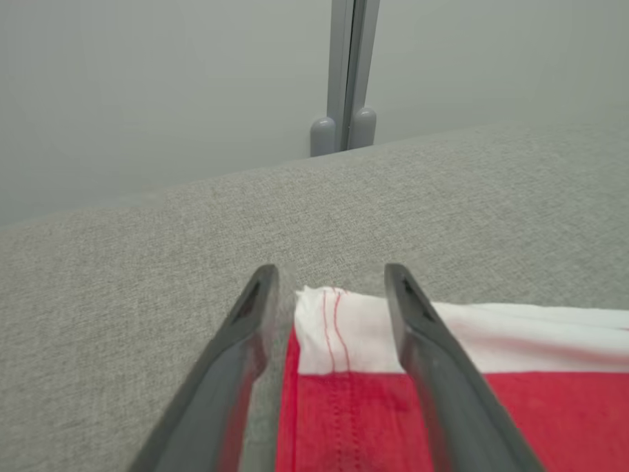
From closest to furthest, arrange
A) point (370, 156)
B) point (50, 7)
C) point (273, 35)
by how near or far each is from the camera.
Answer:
point (370, 156) < point (50, 7) < point (273, 35)

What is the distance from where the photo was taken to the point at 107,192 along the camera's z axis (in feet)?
1.431

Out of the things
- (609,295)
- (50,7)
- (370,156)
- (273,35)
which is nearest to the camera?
(609,295)

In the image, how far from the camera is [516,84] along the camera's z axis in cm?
55.4

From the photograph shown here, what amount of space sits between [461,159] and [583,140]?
129 mm

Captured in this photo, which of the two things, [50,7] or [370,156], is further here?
[50,7]

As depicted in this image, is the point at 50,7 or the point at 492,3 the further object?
the point at 492,3

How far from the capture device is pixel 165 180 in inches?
17.76

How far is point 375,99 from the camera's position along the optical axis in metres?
0.492

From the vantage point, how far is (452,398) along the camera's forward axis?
0.063 m

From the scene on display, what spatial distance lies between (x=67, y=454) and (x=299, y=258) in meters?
0.109

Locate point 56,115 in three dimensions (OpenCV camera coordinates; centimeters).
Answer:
(-26.5, -12.4, 35.7)

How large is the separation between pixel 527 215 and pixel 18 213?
1.717 ft

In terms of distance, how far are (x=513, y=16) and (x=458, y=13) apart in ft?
0.331

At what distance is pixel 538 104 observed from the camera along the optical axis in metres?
0.608

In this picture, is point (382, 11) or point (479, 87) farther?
point (479, 87)

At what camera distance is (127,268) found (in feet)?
0.557

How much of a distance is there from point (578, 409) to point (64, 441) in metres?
0.174

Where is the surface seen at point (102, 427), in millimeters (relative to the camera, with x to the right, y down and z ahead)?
(-70, 64, 117)

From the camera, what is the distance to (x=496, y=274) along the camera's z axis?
0.517 feet

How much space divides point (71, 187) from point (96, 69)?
15.0 cm

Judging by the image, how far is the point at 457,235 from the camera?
177mm

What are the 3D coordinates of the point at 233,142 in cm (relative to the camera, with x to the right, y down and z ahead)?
(-10.5, -12.2, 45.0)
